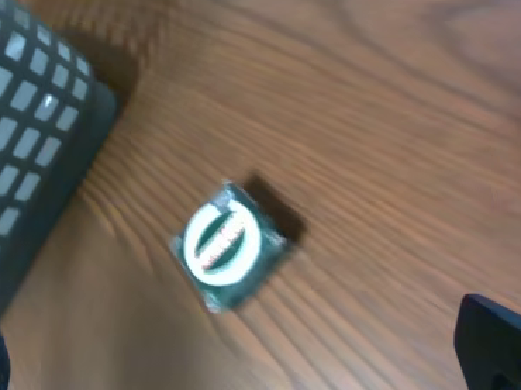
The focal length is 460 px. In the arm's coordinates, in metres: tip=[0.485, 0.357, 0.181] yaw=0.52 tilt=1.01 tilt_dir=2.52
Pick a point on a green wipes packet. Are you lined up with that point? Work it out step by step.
Green wipes packet: pixel (228, 247)
Spot straight below the gripper: (413, 382)
Offset right in the image ≈ -0.094 m
Offset up in the image ≈ 0.080 m
Image right, in the arm's axes = (cos(yaw), sin(yaw)) = (cos(0.52), sin(0.52)) = (0.868, 0.497)
Image up, in the arm's axes = (-sin(yaw), cos(yaw)) = (-0.497, 0.868)
Move = offset right × image right + offset up × image up = -0.094 × (0.868, 0.497) + 0.080 × (-0.497, 0.868) = (-0.121, 0.023) m
Target = tip + move = (0.485, 0.357) + (-0.121, 0.023) = (0.364, 0.380) m
Length of the move = √((-0.121)² + 0.023²) = 0.123 m
Lined up (within 0.02 m)? 0.123 ≥ 0.02, so no
